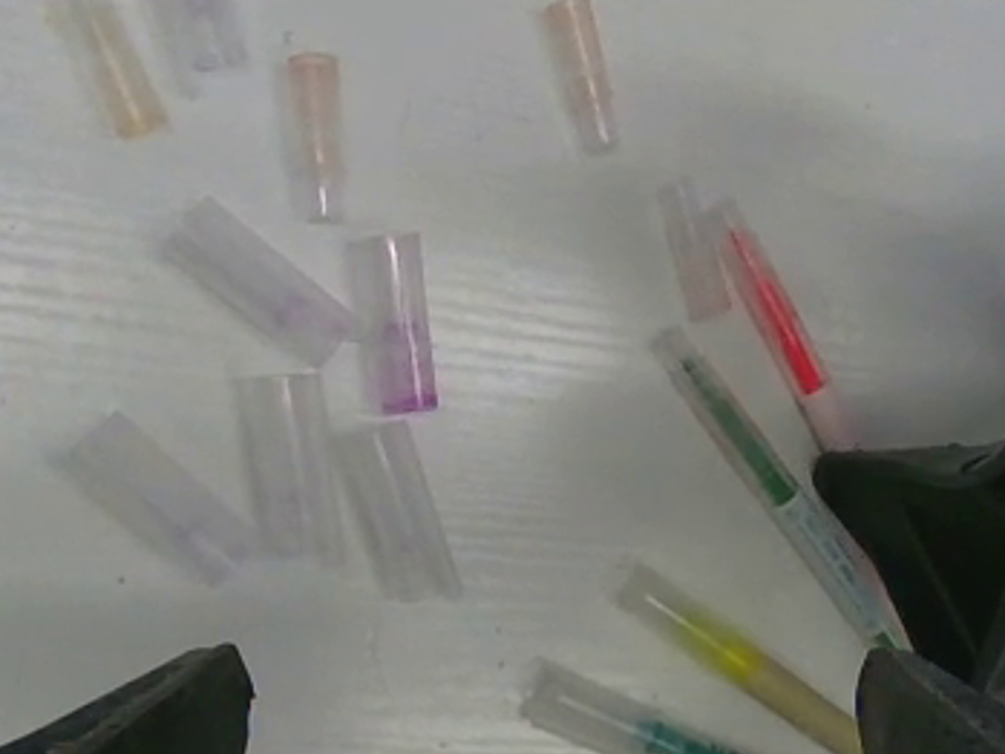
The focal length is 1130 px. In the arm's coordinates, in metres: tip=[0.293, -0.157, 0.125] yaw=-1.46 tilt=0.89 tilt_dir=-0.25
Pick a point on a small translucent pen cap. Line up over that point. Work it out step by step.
Small translucent pen cap: pixel (571, 30)
Where the gripper would land: (368, 584)
Gap right in the picture ≈ 0.048 m
Gap up in the picture ≈ 0.125 m
Picture right, in the arm's axes = (cos(yaw), sin(yaw)) = (cos(-1.46), sin(-1.46)) = (0.111, -0.994)
Picture up, in the arm's axes = (-sin(yaw), cos(yaw)) = (0.994, 0.111)
Move = gap right * picture right + gap up * picture up = 0.048 * (0.111, -0.994) + 0.125 * (0.994, 0.111) = (0.130, -0.034) m
New position = tip + move = (0.293, -0.157) + (0.130, -0.034) = (0.423, -0.191) m
Length of the move = sqrt(0.130^2 + (-0.034)^2) = 0.134 m
Lined up before moving (within 0.02 m)? 0.134 >= 0.02, so no
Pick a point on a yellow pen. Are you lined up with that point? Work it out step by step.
Yellow pen: pixel (649, 597)
Where the gripper would land: (368, 584)
Gap right in the picture ≈ 0.071 m
Gap up in the picture ≈ -0.008 m
Picture right, in the arm's axes = (cos(yaw), sin(yaw)) = (cos(-1.46), sin(-1.46)) = (0.111, -0.994)
Picture up, in the arm's axes = (-sin(yaw), cos(yaw)) = (0.994, 0.111)
Move = gap right * picture right + gap up * picture up = 0.071 * (0.111, -0.994) + (-0.008) * (0.994, 0.111) = (0.000, -0.071) m
New position = tip + move = (0.293, -0.157) + (0.000, -0.071) = (0.293, -0.228) m
Length of the move = sqrt(0.000^2 + (-0.071)^2) = 0.071 m
Lined up (within 0.02 m)? 0.071 >= 0.02, so no
